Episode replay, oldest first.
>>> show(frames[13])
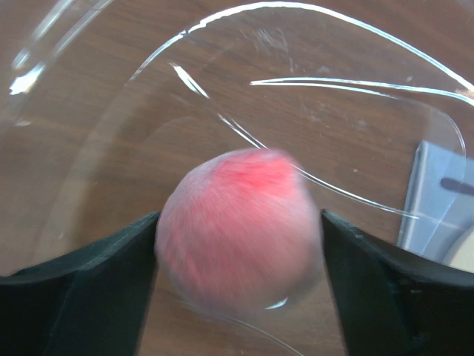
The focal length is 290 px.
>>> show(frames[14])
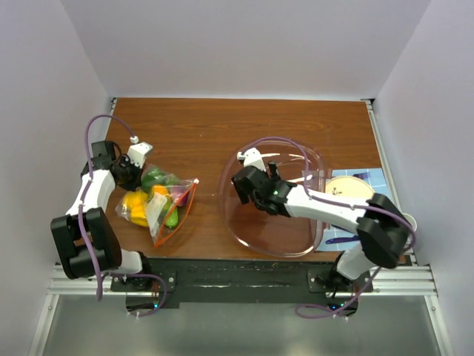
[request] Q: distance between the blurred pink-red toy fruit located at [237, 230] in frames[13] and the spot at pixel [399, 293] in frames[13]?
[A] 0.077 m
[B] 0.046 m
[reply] [A]
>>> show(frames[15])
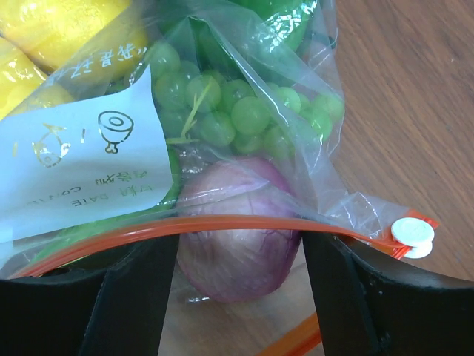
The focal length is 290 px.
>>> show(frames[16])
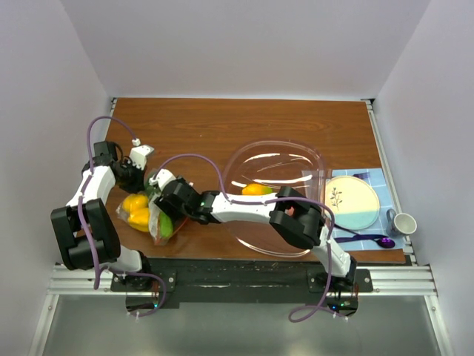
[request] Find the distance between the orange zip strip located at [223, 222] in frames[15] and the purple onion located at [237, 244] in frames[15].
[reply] 0.015 m
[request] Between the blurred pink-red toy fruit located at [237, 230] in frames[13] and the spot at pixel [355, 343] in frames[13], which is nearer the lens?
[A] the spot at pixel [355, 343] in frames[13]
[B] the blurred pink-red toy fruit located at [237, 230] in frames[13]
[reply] [A]
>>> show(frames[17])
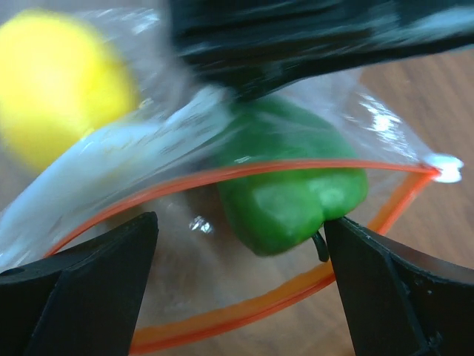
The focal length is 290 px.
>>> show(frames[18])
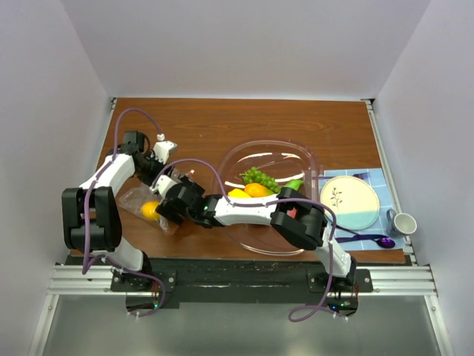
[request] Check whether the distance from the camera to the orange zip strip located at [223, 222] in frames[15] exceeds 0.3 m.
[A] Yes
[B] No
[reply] [B]
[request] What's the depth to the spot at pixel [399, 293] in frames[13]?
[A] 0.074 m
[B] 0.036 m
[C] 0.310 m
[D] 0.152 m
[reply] [A]
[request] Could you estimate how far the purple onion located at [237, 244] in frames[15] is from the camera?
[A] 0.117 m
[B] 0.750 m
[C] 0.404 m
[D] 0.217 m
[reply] [A]
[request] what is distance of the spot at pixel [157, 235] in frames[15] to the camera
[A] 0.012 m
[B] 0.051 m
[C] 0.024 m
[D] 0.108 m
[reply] [D]
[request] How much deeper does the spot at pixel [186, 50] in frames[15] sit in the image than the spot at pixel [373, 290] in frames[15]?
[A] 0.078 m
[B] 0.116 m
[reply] [A]
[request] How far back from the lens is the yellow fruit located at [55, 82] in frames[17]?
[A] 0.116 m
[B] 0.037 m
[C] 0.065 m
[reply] [A]
